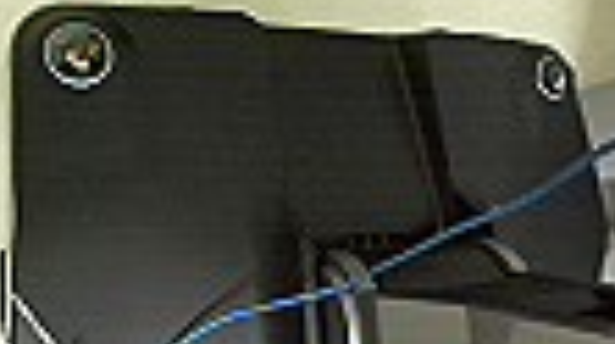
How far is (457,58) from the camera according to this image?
1.916ft

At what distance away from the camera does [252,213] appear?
44.1 centimetres

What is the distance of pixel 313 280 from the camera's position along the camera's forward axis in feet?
1.326

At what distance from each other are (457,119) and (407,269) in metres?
0.232

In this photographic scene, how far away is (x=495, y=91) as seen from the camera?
595mm

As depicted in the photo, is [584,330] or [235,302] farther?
[235,302]

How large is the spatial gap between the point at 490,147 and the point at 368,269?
0.862ft

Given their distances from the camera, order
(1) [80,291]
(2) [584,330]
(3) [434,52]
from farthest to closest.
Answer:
(3) [434,52], (1) [80,291], (2) [584,330]

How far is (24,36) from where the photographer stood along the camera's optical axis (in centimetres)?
41.0

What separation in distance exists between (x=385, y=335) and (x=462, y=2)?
2.640 ft

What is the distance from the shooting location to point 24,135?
400 mm

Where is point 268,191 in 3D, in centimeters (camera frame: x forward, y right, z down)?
(45.1, -3.5, 1.7)

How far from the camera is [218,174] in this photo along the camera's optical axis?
0.443 meters

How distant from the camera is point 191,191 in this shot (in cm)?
43.3

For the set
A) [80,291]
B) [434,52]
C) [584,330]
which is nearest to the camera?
[584,330]

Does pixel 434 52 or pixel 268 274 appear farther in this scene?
pixel 434 52

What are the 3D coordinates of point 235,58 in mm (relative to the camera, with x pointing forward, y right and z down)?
(472, -68, -107)

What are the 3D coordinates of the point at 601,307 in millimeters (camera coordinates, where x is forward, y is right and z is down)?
(293, 171, 79)

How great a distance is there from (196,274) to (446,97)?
33.4 centimetres

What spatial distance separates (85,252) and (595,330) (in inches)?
13.86

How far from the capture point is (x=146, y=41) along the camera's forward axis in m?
0.447

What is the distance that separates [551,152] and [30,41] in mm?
564

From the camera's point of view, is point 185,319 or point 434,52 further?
point 434,52
